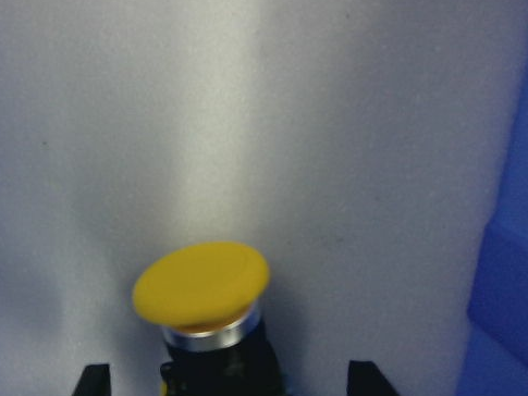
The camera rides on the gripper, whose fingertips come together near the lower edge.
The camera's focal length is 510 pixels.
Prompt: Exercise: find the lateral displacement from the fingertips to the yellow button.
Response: 7 millimeters to the left

